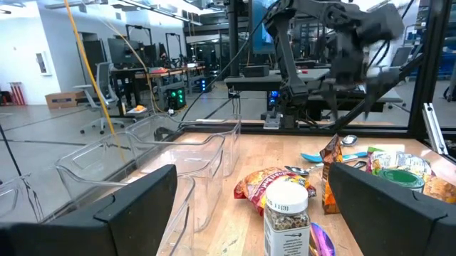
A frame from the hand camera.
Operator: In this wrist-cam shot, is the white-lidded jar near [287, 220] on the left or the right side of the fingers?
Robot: right
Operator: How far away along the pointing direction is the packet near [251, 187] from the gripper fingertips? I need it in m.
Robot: 0.252 metres
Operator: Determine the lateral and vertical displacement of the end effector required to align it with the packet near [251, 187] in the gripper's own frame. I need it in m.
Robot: 0.026 metres right / 0.178 metres down
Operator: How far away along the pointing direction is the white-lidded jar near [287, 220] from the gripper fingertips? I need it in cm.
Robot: 9.7 centimetres
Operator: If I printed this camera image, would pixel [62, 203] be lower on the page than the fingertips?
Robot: yes
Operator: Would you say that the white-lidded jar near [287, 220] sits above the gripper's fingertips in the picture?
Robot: no
